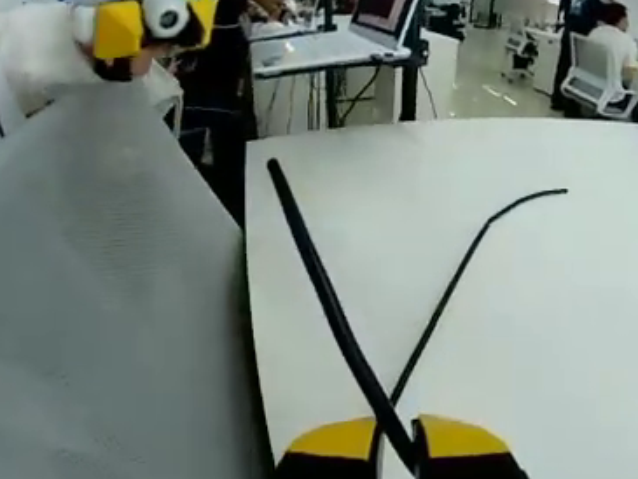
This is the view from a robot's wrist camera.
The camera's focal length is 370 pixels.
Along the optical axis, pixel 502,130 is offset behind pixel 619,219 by 261 millimeters.
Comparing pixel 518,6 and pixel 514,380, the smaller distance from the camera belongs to pixel 514,380.
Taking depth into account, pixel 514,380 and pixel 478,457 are 215 millimeters apart.
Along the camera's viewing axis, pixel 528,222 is 411 millimeters out.
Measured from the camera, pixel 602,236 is 375 millimeters away.
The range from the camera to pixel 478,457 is 74 millimeters.
